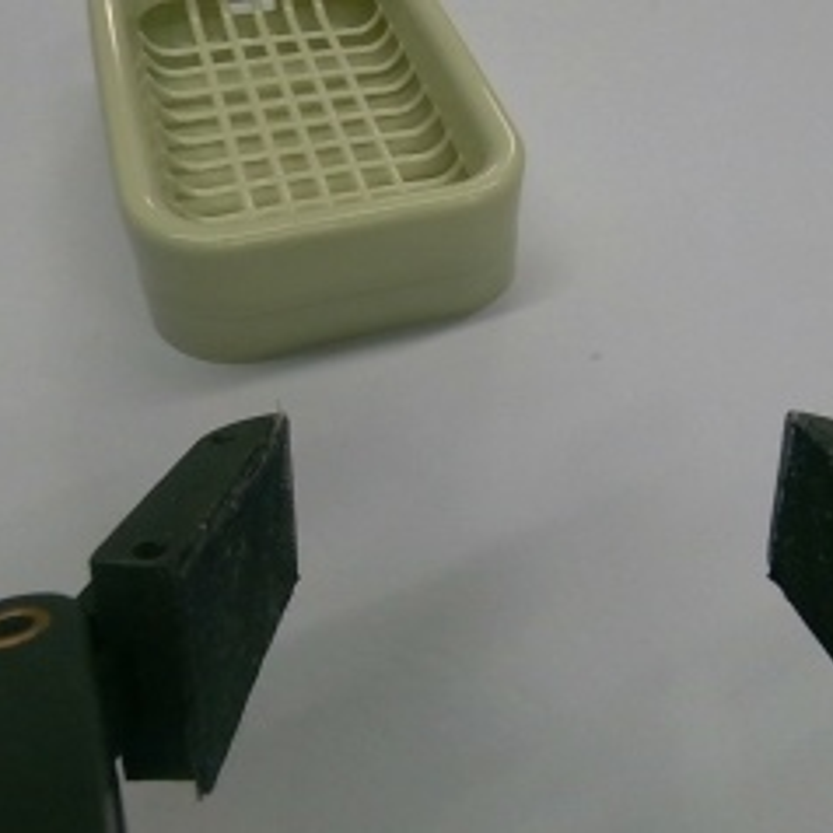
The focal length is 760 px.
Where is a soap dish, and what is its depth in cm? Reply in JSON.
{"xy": [316, 148], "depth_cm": 18.1}
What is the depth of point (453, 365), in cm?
16.9
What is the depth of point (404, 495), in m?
0.151
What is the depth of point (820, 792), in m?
0.125
